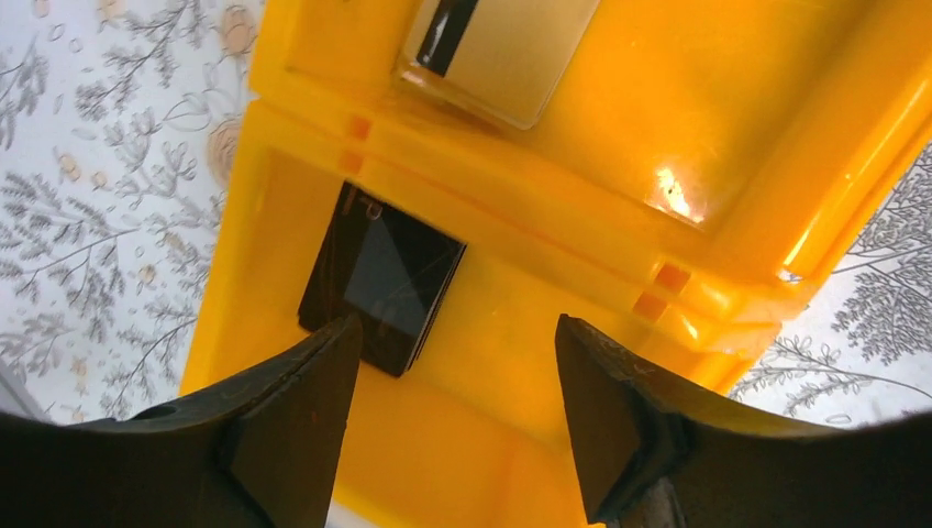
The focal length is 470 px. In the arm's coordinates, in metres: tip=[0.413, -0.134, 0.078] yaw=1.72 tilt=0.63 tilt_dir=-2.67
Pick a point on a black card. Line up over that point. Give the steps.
Black card: pixel (386, 263)
Spot straight below the gripper: (495, 274)
Gap right in the image: about -0.043 m
Gap up in the image: about 0.006 m
Image right, in the arm's axes = (cos(yaw), sin(yaw)) = (cos(1.72), sin(1.72)) = (-0.149, 0.989)
Image up, in the arm's axes = (-sin(yaw), cos(yaw)) = (-0.989, -0.149)
Move = gap right * image right + gap up * image up = -0.043 * (-0.149, 0.989) + 0.006 * (-0.989, -0.149) = (0.000, -0.043) m
New position = tip + move = (0.413, -0.134) + (0.000, -0.043) = (0.413, -0.177) m
Length of the move = sqrt(0.000^2 + (-0.043)^2) = 0.043 m
Lined up before the move (within 0.02 m)? 0.043 >= 0.02, so no
